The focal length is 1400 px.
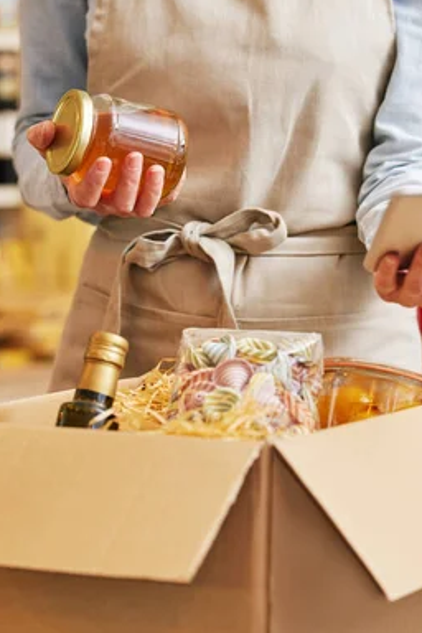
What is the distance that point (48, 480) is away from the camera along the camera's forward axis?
821 mm

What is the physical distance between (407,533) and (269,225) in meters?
0.56

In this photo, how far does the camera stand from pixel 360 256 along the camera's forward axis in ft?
4.65

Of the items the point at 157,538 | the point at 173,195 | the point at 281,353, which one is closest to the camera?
the point at 157,538

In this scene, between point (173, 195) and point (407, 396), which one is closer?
point (407, 396)

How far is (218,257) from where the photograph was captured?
1.35 meters

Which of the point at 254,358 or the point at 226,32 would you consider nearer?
the point at 254,358

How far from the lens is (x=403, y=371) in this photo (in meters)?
0.99

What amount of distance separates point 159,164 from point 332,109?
0.25 m

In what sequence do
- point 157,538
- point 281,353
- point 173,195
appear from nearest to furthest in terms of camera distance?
point 157,538, point 281,353, point 173,195

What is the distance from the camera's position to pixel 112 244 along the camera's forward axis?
58.1 inches

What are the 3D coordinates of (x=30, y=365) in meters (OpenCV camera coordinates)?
(-0.34, 0.09, 2.67)

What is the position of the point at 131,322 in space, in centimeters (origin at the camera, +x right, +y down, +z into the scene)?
(-8, 1, 143)

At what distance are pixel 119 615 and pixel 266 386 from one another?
0.17 meters

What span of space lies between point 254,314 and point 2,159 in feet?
5.92

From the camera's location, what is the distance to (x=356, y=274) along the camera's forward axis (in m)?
1.41

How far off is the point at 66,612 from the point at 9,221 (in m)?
2.45

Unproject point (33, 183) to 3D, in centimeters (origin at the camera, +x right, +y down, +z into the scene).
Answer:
(-19, -14, 152)

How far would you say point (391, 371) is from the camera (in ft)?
3.25

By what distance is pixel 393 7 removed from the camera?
1391 mm

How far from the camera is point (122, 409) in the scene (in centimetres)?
98

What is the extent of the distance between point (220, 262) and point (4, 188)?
179 cm

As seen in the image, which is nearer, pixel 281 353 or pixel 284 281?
pixel 281 353
